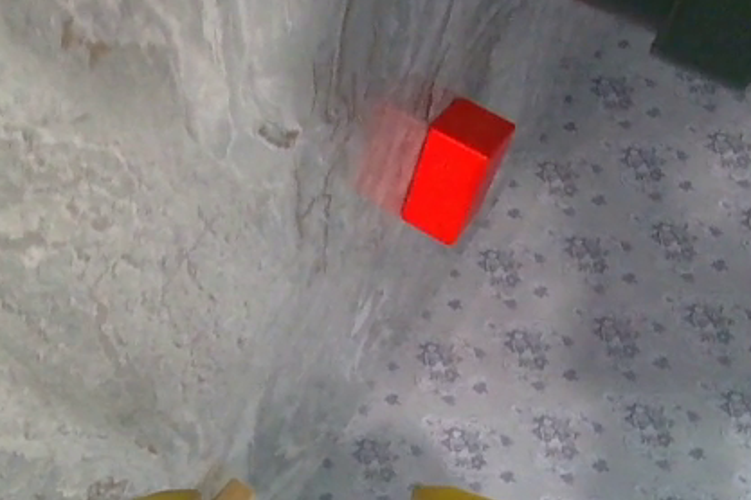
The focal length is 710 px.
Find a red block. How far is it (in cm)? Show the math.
Pixel: (467, 142)
Edge pixels: (425, 230), (482, 108)
Apparent size = sqrt((482 - 425)^2 + (230 - 108)^2) = 135 px
Real size ≈ 6.3 cm
Distance from the camera = focal length * real size / apparent size = 710 * 6.3 / 135 = 33.1 cm
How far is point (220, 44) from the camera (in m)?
0.139
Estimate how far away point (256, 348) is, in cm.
26.9
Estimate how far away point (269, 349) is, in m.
0.285
